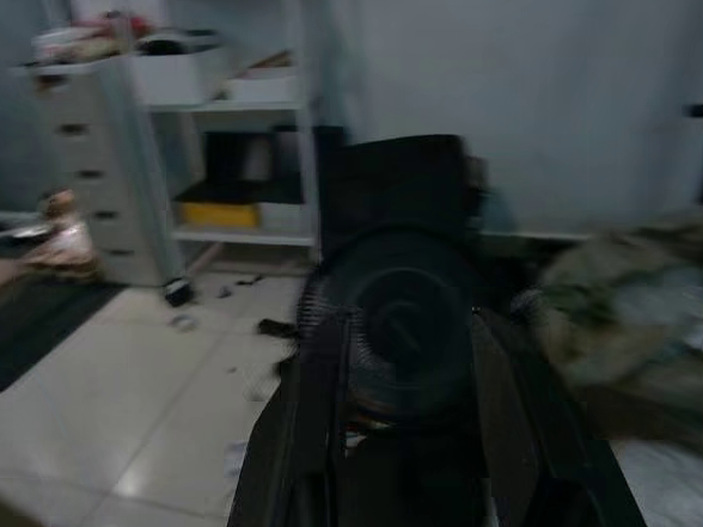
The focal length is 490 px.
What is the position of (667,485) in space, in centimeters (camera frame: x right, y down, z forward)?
(44.8, 31.5, 68.6)

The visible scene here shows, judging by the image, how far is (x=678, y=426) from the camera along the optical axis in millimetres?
713

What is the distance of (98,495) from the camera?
3.920 feet

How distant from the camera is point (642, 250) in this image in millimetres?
923

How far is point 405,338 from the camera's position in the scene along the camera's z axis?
0.759 metres

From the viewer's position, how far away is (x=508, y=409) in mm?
84

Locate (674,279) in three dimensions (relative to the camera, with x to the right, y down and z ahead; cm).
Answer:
(61.3, 2.9, 91.5)

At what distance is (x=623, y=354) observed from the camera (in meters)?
0.720

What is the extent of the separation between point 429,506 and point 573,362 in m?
0.413

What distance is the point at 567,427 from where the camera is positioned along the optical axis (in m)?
0.074

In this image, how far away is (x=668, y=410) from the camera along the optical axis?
0.707 metres

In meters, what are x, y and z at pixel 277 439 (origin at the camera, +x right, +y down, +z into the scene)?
(-0.011, 0.026, 0.074)

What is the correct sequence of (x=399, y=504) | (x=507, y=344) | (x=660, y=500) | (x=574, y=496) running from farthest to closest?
(x=399, y=504), (x=660, y=500), (x=507, y=344), (x=574, y=496)

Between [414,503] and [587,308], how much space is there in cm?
48.8

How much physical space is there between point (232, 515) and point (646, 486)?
81.5 cm

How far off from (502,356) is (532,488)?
0.081 ft

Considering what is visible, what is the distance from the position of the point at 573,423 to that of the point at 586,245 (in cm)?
96.5

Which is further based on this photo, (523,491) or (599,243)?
(599,243)

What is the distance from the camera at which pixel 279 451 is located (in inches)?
2.81

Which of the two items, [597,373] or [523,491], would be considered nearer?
[523,491]

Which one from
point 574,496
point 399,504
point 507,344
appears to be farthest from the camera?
point 399,504
